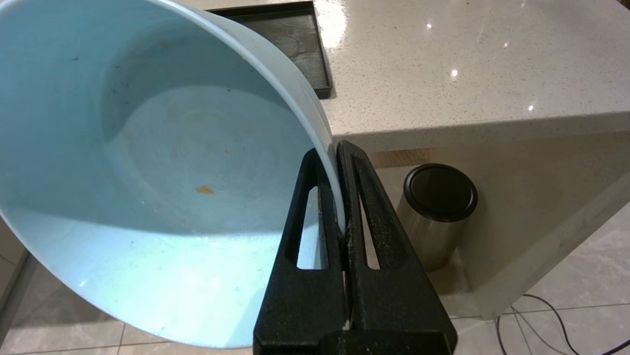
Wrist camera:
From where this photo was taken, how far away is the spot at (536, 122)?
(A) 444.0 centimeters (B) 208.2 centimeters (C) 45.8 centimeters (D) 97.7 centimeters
(C) 45.8 centimeters
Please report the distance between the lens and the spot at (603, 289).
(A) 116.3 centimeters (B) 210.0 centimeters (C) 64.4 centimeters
(A) 116.3 centimeters
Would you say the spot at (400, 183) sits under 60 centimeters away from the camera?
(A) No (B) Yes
(A) No
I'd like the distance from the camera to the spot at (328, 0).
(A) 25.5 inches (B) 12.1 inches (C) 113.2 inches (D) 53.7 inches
(A) 25.5 inches
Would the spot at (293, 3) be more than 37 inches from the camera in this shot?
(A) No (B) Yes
(A) No
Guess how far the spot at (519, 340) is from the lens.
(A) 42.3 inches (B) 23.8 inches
(A) 42.3 inches
